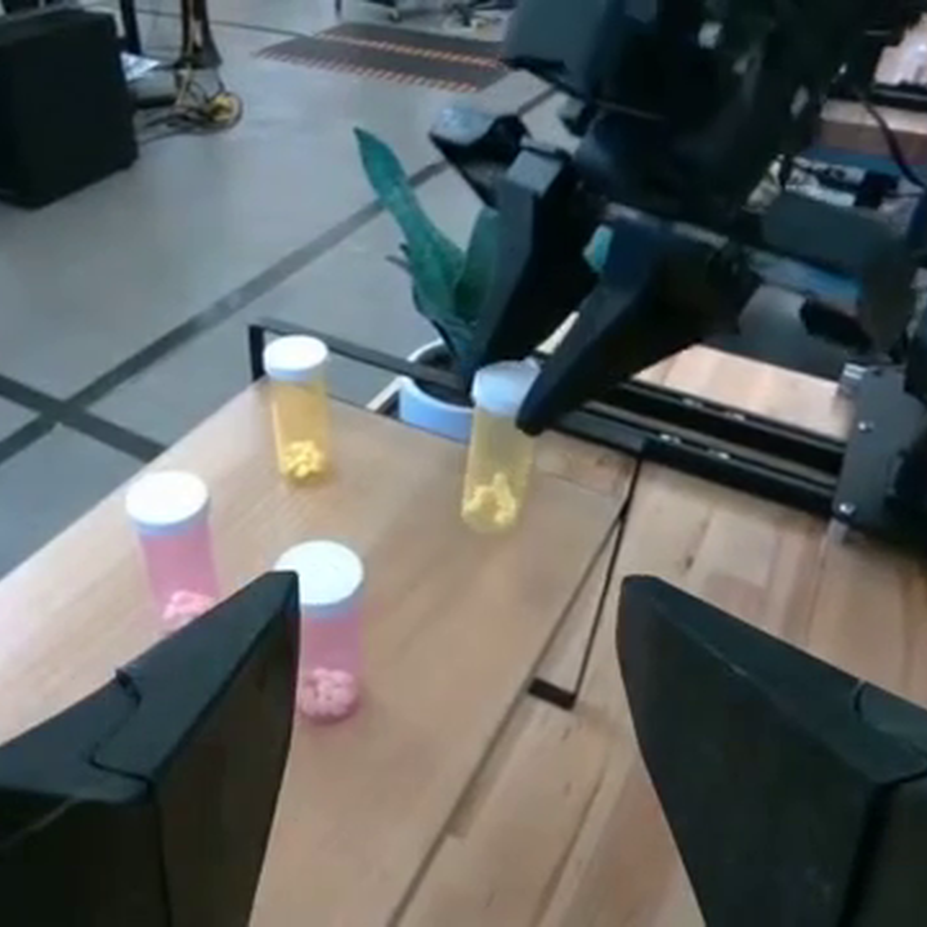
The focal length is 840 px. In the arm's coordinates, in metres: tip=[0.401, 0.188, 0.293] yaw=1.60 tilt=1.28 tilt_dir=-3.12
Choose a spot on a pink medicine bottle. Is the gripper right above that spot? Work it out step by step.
Pink medicine bottle: pixel (168, 498)
Where the gripper would land: below the picture
Gap right in the picture: about -0.086 m
Gap up in the picture: about 0.141 m
Picture right, in the arm's axes = (cos(yaw), sin(yaw)) = (cos(1.60), sin(1.60)) = (-0.029, 1.000)
Picture up, in the arm's axes = (-sin(yaw), cos(yaw)) = (-1.000, -0.029)
Move = gap right * picture right + gap up * picture up = -0.086 * (-0.029, 1.000) + 0.141 * (-1.000, -0.029) = (-0.139, -0.090) m
New position = tip + move = (0.401, 0.188) + (-0.139, -0.090) = (0.262, 0.098) m
Length of the move = sqrt((-0.139)^2 + (-0.090)^2) = 0.166 m
Lined up (within 0.02 m)? 0.166 >= 0.02, so no
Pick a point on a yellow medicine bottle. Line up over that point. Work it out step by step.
Yellow medicine bottle: pixel (500, 446)
Where the gripper would land: below the picture
Gap right in the picture: about 0.029 m
Gap up in the picture: about 0.187 m
Picture right, in the arm's axes = (cos(yaw), sin(yaw)) = (cos(1.60), sin(1.60)) = (-0.029, 1.000)
Picture up, in the arm's axes = (-sin(yaw), cos(yaw)) = (-1.000, -0.029)
Move = gap right * picture right + gap up * picture up = 0.029 * (-0.029, 1.000) + 0.187 * (-1.000, -0.029) = (-0.188, 0.024) m
New position = tip + move = (0.401, 0.188) + (-0.188, 0.024) = (0.213, 0.212) m
Length of the move = sqrt((-0.188)^2 + 0.024^2) = 0.190 m
Lined up before moving (within 0.02 m)? 0.190 >= 0.02, so no
